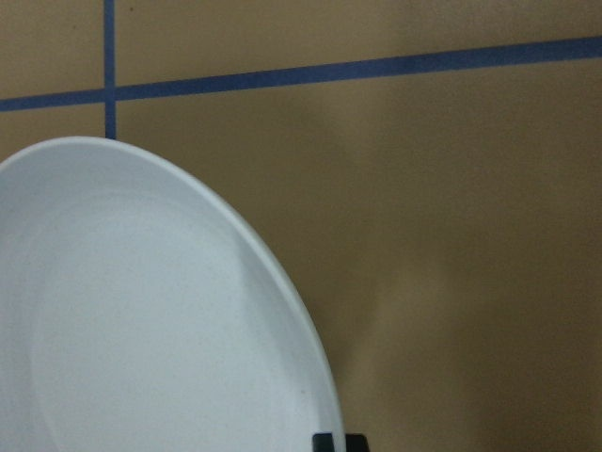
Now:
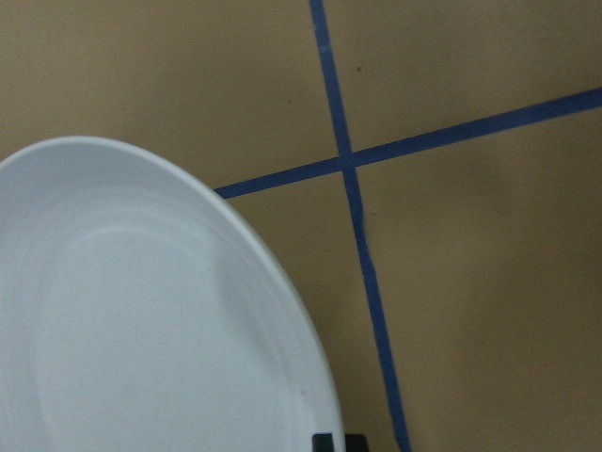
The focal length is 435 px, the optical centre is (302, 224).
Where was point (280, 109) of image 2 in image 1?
[65, 33]
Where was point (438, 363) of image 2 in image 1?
hidden
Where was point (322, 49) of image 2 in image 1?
out of view
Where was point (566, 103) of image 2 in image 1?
[278, 76]
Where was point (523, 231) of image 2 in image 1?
[231, 184]
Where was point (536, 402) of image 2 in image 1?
hidden
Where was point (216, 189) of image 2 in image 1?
[1, 100]
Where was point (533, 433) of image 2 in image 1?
hidden
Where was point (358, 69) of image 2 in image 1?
[133, 9]
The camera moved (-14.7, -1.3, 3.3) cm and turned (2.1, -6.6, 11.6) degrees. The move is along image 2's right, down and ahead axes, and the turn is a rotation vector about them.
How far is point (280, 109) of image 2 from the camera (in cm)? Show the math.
In image 1: (65, 33)
Lens distortion: small
Corrected for the turn = (65, 33) rotated by (-2.1, 6.6, -11.6) degrees = (100, 105)
Parallax in x = 100 - 280 = -180 px
Pixels from centre = 100 - 302 = -202 px
Depth = (focal length * move right - pixels from centre * move ahead) / parallax = (435 * (-14.7) - (-202) * 3.3) / (-180) = (-6394.5 - (-666.6)) / (-180) = -5727.9 / (-180) = 31.8 cm
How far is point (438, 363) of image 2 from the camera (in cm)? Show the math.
In image 1: hidden, so can't triangulate
Estimated depth ~ 28.6 cm
